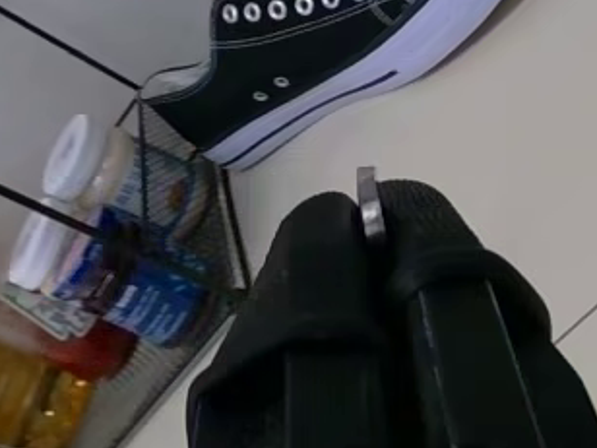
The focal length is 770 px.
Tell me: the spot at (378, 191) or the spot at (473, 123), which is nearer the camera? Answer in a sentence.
It looks like the spot at (378, 191) is nearer.
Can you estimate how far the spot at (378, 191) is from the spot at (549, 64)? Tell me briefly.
Best guess: 9.6 in.
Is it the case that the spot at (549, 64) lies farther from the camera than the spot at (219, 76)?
No.
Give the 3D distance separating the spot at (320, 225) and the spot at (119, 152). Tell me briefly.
Approximately 16.3 in.
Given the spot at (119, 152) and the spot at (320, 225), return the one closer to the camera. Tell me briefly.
the spot at (320, 225)
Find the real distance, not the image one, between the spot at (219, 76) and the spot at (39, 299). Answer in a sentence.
My estimate is 7.2 in.
